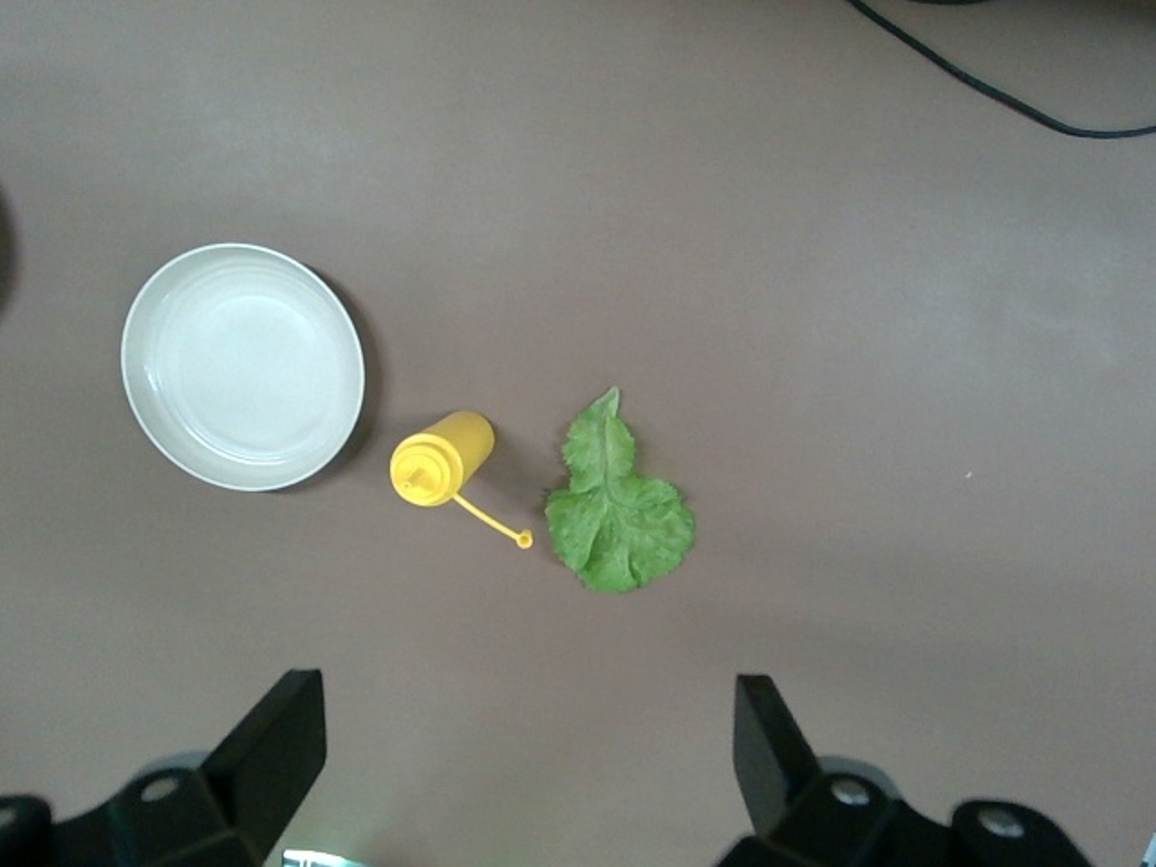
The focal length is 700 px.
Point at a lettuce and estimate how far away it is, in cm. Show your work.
Pixel: (618, 506)
Edges: (566, 436), (653, 580)
Span in the image = √((653 − 566)² + (580 − 436)²) = 168 px
Actual span ≈ 14.4 cm
Distance = focal length × actual span ÷ span in the image = 700 × 14.4 ÷ 168 = 60.0 cm
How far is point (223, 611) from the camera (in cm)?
61.9
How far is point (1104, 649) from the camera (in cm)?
59.7
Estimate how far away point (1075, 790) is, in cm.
62.0
